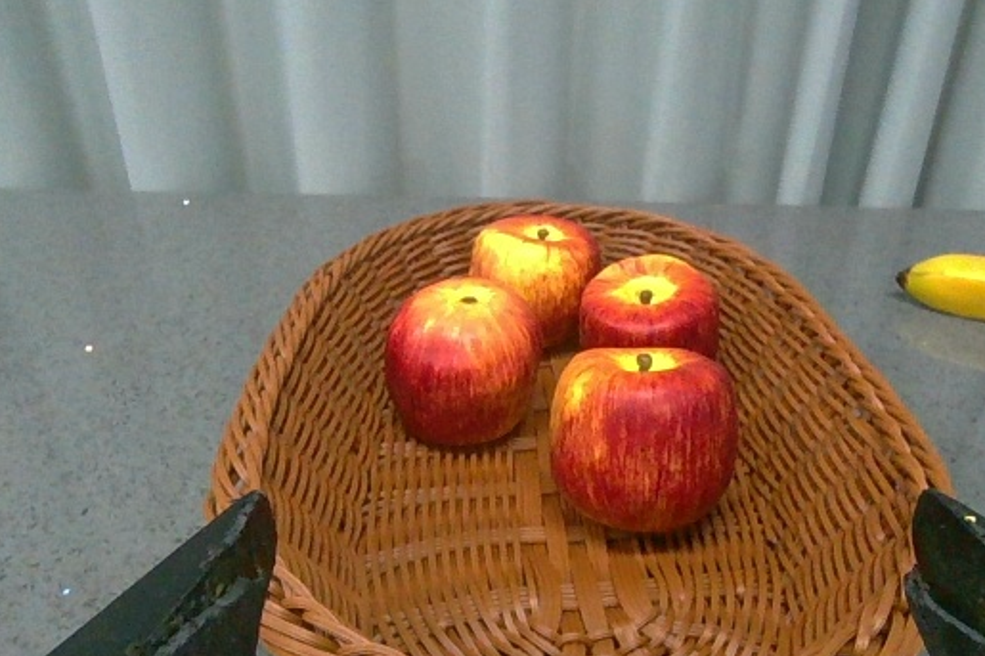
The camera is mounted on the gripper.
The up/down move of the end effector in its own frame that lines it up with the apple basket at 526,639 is 6 inches down.
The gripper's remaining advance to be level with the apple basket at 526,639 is 4 inches.
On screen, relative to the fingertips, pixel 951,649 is lower.
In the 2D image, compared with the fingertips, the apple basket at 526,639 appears lower.
